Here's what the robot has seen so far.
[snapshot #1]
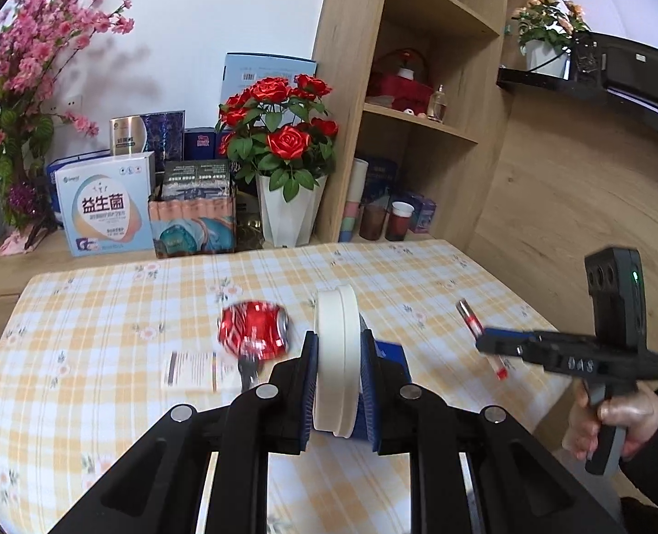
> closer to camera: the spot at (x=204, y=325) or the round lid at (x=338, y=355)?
round lid at (x=338, y=355)
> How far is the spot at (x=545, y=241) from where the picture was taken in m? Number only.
0.656
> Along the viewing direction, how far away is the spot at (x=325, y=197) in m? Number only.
0.728
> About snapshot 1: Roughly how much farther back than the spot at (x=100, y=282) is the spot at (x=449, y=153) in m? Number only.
0.377
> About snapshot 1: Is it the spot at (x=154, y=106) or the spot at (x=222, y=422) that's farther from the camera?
spot at (x=154, y=106)
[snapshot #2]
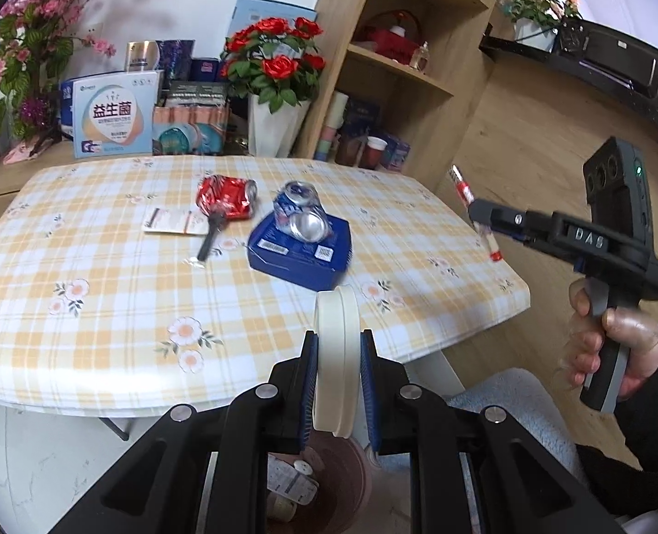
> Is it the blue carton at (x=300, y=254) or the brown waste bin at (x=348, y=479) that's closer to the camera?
blue carton
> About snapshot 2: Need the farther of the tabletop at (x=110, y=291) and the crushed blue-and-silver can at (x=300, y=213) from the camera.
crushed blue-and-silver can
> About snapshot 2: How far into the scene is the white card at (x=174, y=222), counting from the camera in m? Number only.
0.391
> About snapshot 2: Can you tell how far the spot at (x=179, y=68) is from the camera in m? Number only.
0.593
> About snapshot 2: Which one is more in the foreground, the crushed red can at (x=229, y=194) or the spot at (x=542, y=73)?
crushed red can at (x=229, y=194)
